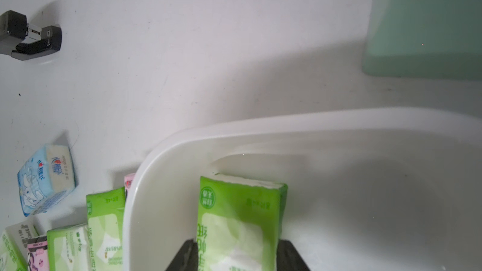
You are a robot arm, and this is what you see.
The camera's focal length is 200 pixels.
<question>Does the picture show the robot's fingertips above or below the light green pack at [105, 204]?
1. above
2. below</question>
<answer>2</answer>
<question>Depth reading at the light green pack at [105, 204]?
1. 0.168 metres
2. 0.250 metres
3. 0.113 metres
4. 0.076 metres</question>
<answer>1</answer>
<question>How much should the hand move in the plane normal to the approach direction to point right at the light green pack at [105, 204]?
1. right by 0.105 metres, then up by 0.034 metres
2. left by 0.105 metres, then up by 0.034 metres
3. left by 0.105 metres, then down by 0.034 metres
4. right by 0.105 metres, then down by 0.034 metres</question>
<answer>3</answer>
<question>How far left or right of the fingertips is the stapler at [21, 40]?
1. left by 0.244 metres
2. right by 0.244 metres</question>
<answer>1</answer>
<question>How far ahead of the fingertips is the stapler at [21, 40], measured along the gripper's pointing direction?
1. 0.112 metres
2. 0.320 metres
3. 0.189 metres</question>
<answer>3</answer>
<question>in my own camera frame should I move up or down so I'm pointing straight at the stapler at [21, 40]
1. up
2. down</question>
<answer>1</answer>
